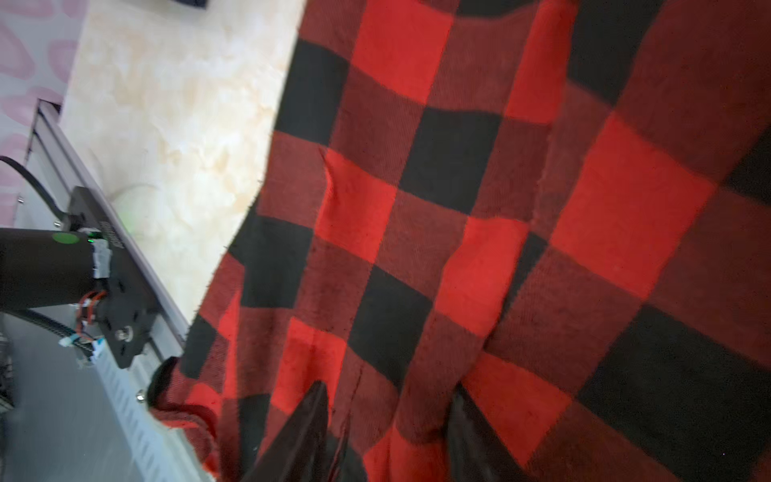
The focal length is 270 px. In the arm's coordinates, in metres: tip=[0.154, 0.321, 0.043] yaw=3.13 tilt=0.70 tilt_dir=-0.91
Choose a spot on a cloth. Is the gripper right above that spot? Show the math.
Cloth: pixel (504, 235)
Spot straight below the gripper: (402, 373)
Offset right in the picture ≈ 0.040 m
Offset up in the picture ≈ 0.051 m
Picture right, in the arm's axes = (cos(yaw), sin(yaw)) = (cos(3.13), sin(3.13)) = (-1.000, 0.012)
Picture up, in the arm's axes = (-sin(yaw), cos(yaw)) = (-0.012, -1.000)
Move = offset right · picture right + offset up · picture up = 0.040 · (-1.000, 0.012) + 0.051 · (-0.012, -1.000) = (-0.041, -0.051) m
Target = tip + move = (0.154, 0.321) + (-0.041, -0.051) = (0.113, 0.270) m
Distance to move = √((-0.041)² + (-0.051)²) = 0.065 m
Lined up (within 0.02 m)? 0.065 ≥ 0.02, so no
